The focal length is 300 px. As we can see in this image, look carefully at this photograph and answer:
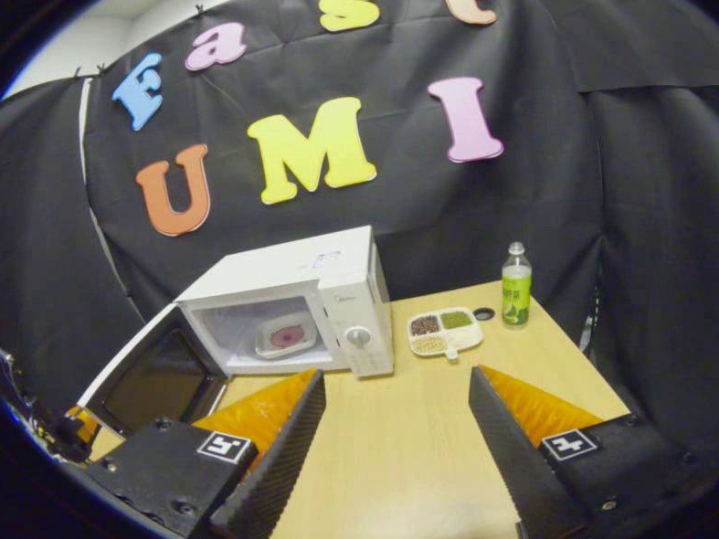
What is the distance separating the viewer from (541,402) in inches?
3.70

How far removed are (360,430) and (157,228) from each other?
948 mm

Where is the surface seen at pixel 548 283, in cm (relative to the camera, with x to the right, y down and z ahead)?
(63.3, 6.0, 83.8)

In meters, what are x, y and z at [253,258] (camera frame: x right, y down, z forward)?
(-0.269, -0.028, 0.709)

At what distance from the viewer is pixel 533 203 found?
2.444ft

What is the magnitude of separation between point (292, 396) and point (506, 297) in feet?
1.808

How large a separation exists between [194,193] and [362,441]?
2.865 feet

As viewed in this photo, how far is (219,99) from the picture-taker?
27.06 inches

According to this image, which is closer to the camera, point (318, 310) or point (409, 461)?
point (409, 461)

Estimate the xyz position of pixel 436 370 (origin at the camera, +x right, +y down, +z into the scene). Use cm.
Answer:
(14.7, 22.8, 53.4)

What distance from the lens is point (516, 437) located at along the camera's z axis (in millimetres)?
74

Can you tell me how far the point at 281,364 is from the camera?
60.7 centimetres

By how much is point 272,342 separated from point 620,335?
109.9 cm

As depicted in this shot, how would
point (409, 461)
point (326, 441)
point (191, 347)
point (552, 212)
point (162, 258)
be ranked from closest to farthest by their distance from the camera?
point (409, 461) → point (326, 441) → point (191, 347) → point (552, 212) → point (162, 258)

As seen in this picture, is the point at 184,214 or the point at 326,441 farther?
the point at 184,214

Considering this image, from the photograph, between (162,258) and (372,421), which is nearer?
(372,421)

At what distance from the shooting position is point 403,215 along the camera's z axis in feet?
2.697

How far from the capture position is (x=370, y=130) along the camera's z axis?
0.743 meters

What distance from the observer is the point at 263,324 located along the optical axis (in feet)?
2.325

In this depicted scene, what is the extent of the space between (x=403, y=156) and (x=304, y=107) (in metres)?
0.342

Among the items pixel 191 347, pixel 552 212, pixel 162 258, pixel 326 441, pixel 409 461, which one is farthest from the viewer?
pixel 162 258

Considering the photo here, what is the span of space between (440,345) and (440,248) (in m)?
0.374

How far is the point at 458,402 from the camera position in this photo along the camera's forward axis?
1.447 feet
